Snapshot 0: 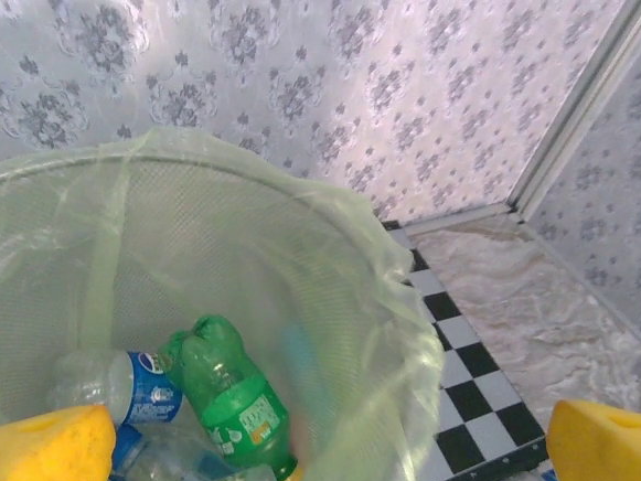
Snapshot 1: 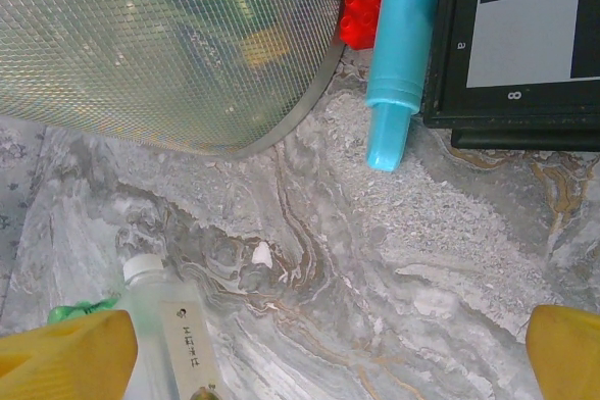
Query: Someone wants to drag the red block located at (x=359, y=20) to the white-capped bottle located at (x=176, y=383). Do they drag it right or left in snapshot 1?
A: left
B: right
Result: A: left
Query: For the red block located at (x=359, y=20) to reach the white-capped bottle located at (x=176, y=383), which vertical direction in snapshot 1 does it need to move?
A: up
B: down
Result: B: down
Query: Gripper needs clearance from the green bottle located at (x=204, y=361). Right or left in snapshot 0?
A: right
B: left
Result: A: right
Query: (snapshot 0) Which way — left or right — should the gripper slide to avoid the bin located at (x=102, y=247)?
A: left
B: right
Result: B: right
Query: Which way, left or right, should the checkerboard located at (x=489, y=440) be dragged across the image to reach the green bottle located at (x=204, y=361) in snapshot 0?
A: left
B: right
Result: A: left
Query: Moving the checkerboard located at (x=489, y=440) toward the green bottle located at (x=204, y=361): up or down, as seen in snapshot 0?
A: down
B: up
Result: B: up
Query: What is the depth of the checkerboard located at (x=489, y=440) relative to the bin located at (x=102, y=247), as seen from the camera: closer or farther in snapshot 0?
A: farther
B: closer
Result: A: farther
